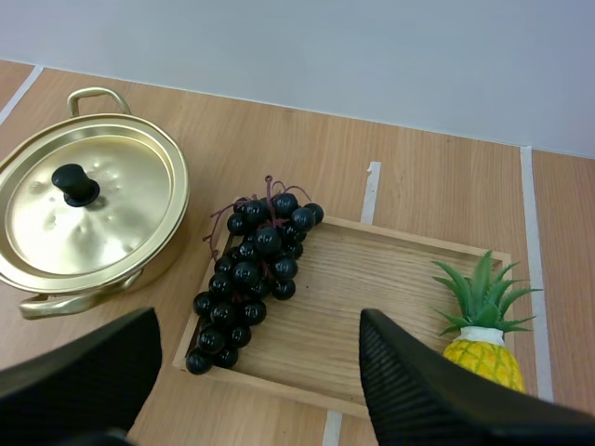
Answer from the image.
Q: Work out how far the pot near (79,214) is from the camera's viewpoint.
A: 28.2 centimetres.
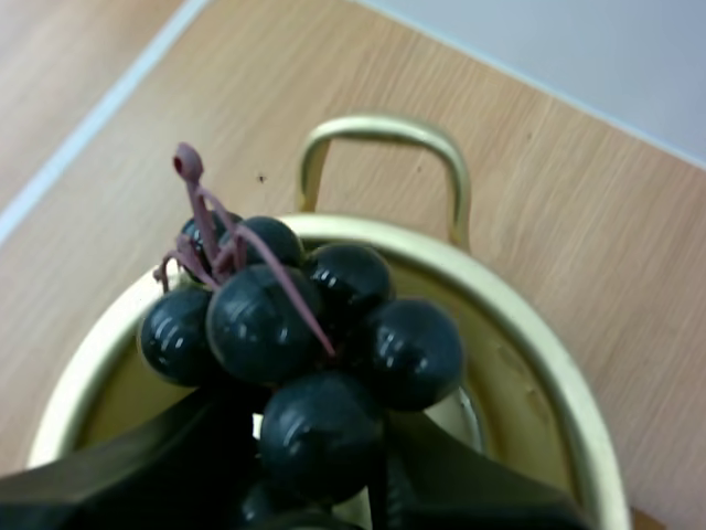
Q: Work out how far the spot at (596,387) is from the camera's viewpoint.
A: 17.8 centimetres.
